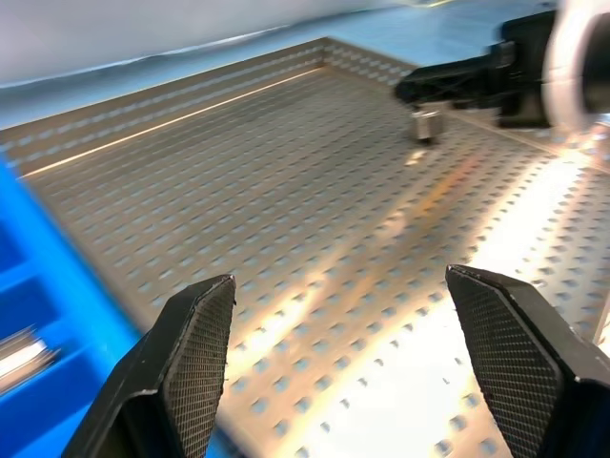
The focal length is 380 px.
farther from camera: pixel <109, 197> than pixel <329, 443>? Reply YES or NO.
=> YES.
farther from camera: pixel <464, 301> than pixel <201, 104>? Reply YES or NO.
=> NO.
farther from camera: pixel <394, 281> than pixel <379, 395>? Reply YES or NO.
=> YES.
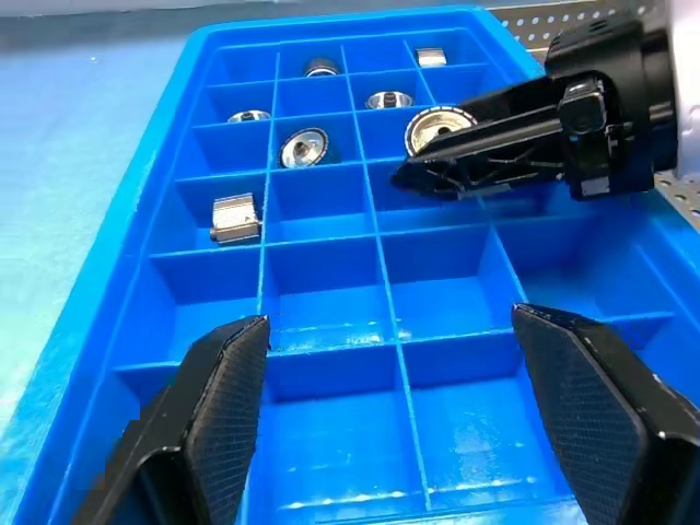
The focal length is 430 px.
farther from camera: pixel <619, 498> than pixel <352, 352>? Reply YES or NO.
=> NO.
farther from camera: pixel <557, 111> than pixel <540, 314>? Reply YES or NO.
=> YES.
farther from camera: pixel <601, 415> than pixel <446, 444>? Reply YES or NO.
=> NO.
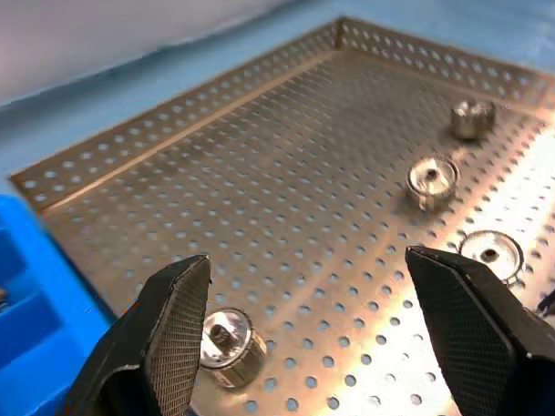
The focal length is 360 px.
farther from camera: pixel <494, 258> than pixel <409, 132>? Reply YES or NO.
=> NO.
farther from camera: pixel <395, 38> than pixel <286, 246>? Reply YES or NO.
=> YES.
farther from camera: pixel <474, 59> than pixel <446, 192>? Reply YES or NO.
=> YES.
